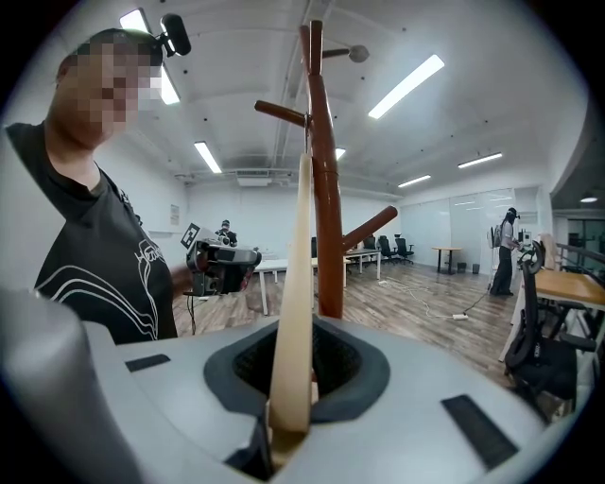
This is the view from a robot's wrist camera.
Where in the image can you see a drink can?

Can't see any drink can

